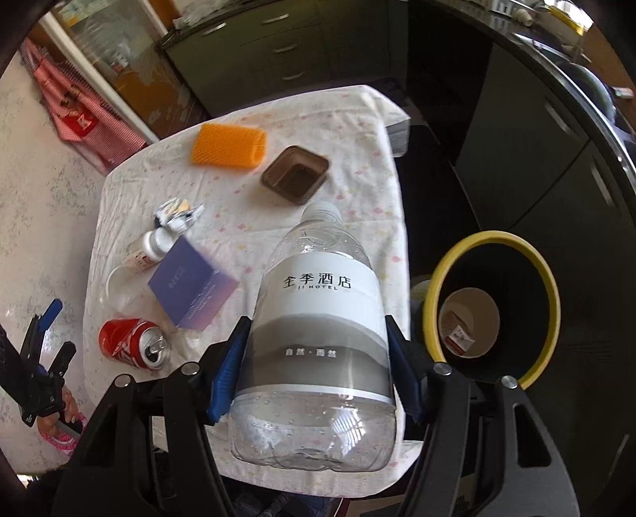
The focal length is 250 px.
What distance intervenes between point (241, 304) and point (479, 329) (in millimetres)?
402

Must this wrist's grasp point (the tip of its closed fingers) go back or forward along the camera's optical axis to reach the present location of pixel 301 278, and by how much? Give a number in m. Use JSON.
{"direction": "back", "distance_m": 0.026}

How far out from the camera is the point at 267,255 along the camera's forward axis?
0.279 m

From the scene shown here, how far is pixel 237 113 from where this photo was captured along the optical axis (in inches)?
13.58

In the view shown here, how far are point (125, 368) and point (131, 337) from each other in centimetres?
13.4

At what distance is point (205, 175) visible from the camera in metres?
0.345

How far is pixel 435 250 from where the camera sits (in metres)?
0.894

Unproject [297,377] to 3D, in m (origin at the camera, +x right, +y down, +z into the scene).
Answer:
(-0.006, 0.039, 0.075)

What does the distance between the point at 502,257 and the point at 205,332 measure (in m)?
0.428

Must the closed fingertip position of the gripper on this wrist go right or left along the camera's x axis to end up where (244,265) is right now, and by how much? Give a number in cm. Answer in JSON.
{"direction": "left", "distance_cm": 8.5}

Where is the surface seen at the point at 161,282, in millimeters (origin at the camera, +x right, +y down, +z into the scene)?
(-175, 25, 236)

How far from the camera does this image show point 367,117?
1.002 feet

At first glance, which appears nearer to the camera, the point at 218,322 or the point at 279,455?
the point at 279,455

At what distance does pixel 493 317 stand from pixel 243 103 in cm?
175.2

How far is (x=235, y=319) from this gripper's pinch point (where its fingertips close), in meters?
0.166

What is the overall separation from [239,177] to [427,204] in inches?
34.30

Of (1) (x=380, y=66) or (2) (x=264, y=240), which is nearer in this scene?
(2) (x=264, y=240)

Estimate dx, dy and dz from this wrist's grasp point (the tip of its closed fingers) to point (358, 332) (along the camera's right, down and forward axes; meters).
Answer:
(0.015, -0.009, -0.040)

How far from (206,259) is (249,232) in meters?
0.077

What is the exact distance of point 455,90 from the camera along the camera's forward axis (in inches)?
25.82

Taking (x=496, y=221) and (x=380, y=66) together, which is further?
(x=380, y=66)

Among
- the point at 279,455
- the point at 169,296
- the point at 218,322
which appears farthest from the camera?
the point at 218,322

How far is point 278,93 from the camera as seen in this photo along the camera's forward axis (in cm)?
133.0

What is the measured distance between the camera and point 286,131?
1.094 ft

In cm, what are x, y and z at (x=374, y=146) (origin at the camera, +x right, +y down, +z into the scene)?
(7.8, -15.1, 29.3)

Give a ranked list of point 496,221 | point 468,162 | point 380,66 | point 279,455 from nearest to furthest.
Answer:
point 279,455 → point 496,221 → point 468,162 → point 380,66

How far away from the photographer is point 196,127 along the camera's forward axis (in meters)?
0.363
